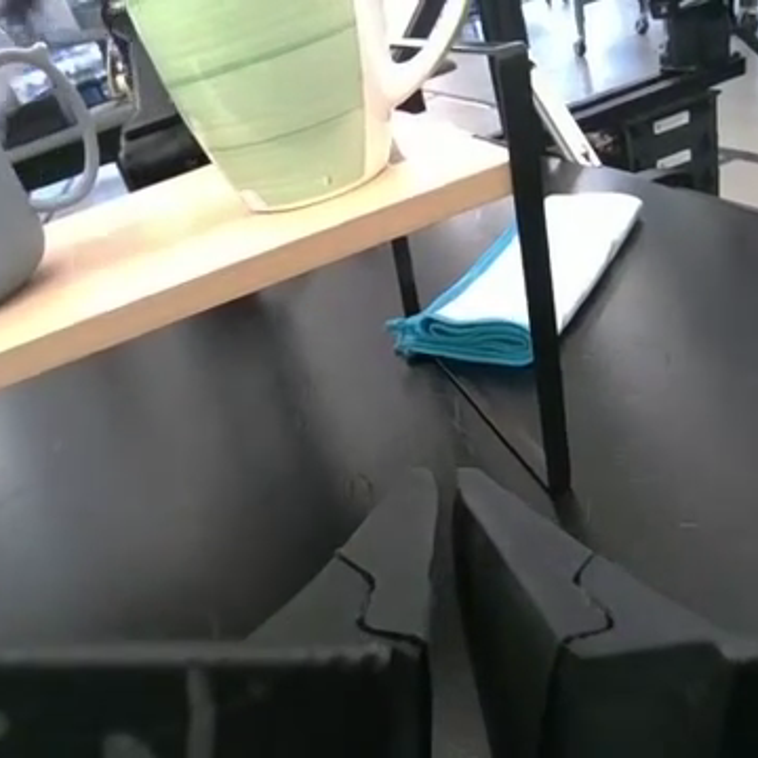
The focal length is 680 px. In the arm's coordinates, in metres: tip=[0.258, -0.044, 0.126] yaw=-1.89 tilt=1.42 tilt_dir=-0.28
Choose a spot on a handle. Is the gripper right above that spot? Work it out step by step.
Handle: at (407, 74)
Going straight down, the gripper lands: below the image
Offset right in the image ≈ 0.013 m
Offset up in the image ≈ 0.184 m
Image right, in the arm's axes = (cos(yaw), sin(yaw)) = (cos(-1.89), sin(-1.89)) = (-0.314, -0.949)
Image up, in the arm's axes = (-sin(yaw), cos(yaw)) = (0.949, -0.314)
Move = offset right * image right + offset up * image up = 0.013 * (-0.314, -0.949) + 0.184 * (0.949, -0.314) = (0.171, -0.070) m
Target = tip + move = (0.258, -0.044) + (0.171, -0.070) = (0.429, -0.114) m
Length of the move = sqrt(0.171^2 + (-0.070)^2) = 0.185 m
Lined up (within 0.02 m)? 0.185 >= 0.02, so no
